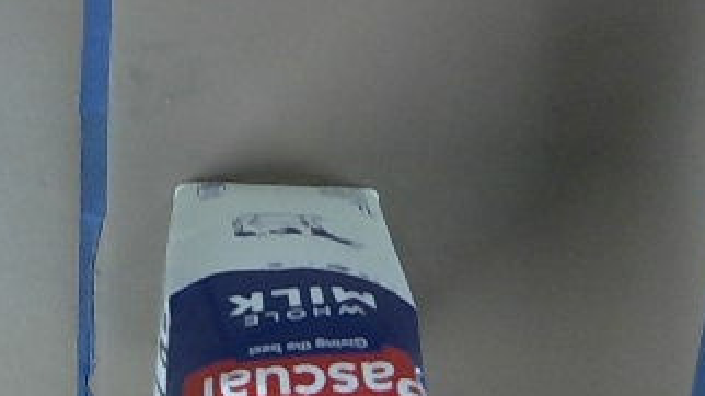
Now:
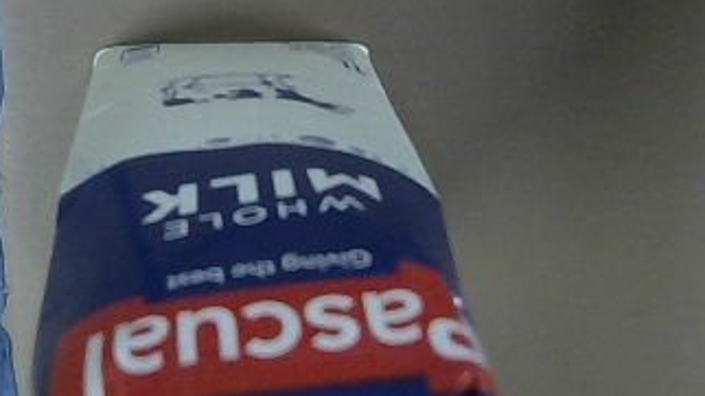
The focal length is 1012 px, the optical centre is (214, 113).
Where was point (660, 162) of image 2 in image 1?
[597, 290]
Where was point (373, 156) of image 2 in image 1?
[374, 279]
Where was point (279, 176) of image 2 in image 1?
[313, 290]
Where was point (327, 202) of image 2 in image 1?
[343, 308]
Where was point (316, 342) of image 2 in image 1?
[333, 387]
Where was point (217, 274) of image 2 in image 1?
[278, 347]
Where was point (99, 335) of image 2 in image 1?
[210, 378]
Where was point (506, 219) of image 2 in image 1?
[479, 328]
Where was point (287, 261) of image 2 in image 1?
[318, 342]
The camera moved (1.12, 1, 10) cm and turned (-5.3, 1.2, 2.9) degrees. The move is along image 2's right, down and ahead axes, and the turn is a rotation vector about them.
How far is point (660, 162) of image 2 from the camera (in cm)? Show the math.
Match in image 1: (597, 290)
Lens distortion: small
Corrected for the turn = (597, 290) rotated by (5.3, -1.2, -2.9) degrees = (575, 175)
Disparity in x = 575 - 660 = -85 px
Pixels from centre = 575 - 214 = 361 px
Depth = (focal length * move right - pixels from centre * move ahead) / disparity = (1012 * 1.12 - 361 * 10) / (-85) = (1133.44 - 3610) / (-85) = -2476.56 / (-85) = 29.1 cm
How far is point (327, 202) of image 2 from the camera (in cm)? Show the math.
Match in image 1: (343, 308)
Lens distortion: small
Corrected for the turn = (343, 308) rotated by (5.3, -1.2, -2.9) degrees = (327, 206)
Disparity in y = 206 - 202 = 4 px, too small to triangulate
Estimated depth: about 14.6 cm
